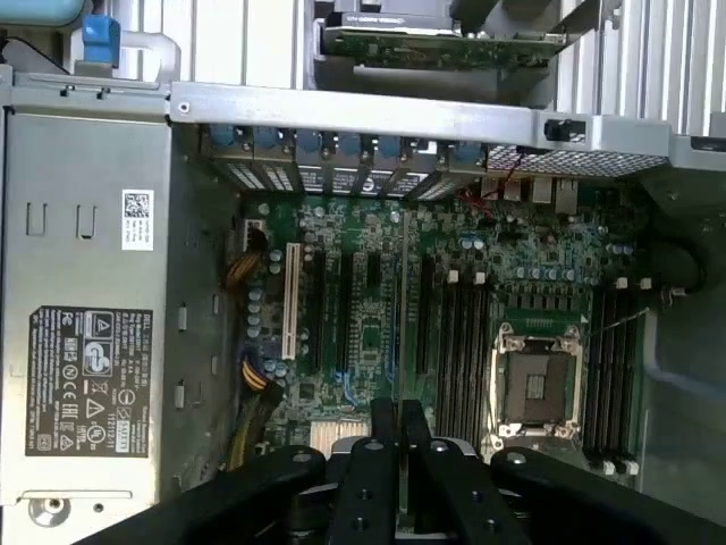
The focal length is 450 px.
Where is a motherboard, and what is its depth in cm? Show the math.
Location: (452, 305)
Edge pixels: (240, 327), (591, 319)
Apparent span = √((591 - 240)² + (327 - 319)²) = 351 px
Actual span ≈ 28.1 cm
Distance from the camera = focal length × actual span / apparent span = 450 × 28.1 / 351 = 36.0 cm
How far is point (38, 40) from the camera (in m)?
0.340
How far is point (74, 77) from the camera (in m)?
0.185
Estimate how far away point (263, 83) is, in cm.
35.5
